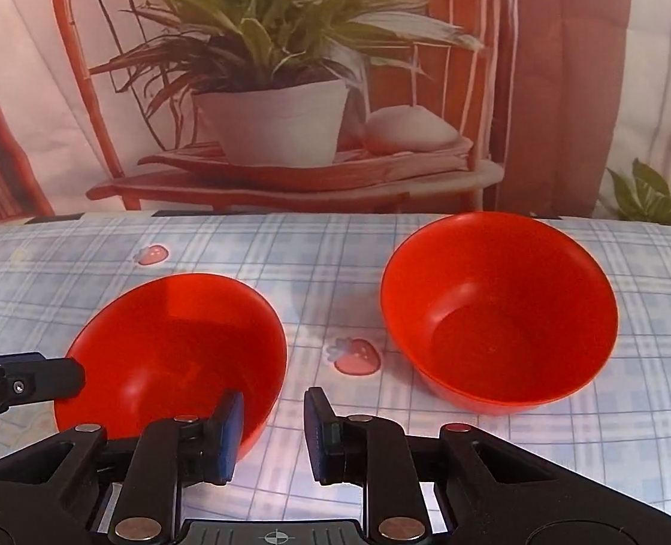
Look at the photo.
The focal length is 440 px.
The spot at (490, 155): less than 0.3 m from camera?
no
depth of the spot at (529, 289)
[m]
0.235 m
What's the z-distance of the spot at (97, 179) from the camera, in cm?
47.4 cm
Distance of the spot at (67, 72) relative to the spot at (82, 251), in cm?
19.9 cm
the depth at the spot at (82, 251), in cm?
34.6 cm
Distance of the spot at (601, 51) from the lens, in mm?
309 mm
